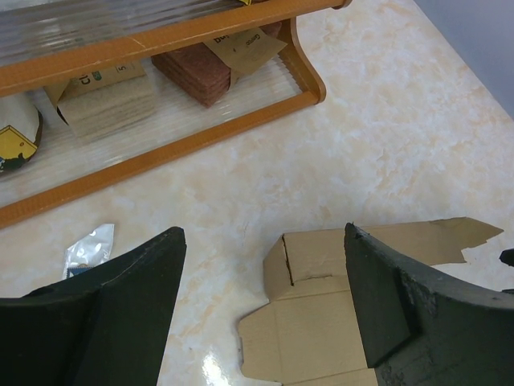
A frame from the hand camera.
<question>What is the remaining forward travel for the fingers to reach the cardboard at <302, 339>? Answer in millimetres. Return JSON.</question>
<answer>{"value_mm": 24}</answer>
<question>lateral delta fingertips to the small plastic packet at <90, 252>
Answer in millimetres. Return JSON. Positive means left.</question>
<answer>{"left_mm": 192}</answer>
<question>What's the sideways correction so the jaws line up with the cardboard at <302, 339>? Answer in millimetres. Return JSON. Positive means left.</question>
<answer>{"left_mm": -47}</answer>
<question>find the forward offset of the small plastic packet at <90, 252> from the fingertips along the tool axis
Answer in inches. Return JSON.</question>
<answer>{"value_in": 3.5}</answer>
